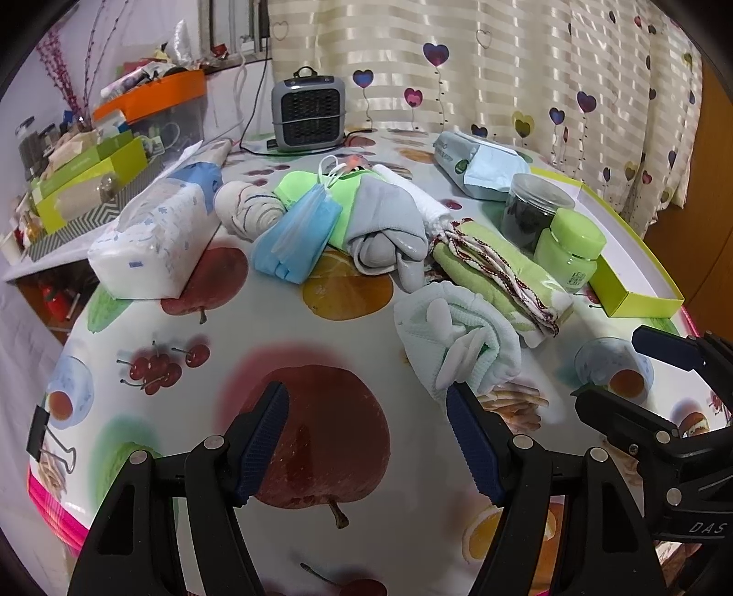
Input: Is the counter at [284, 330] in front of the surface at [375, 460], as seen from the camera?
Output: no
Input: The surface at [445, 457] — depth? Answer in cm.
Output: 12.6 centimeters
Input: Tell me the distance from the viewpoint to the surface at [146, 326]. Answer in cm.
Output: 17.3 centimeters
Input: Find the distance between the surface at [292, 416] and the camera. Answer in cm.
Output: 13.9 centimeters
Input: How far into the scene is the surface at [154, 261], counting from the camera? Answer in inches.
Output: 6.3 inches
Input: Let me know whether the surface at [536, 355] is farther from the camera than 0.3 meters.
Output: no
